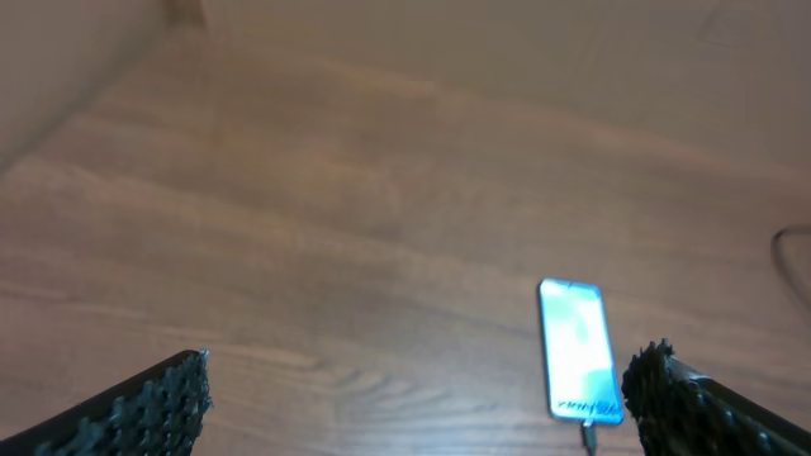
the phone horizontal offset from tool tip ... right: 7.4 inches
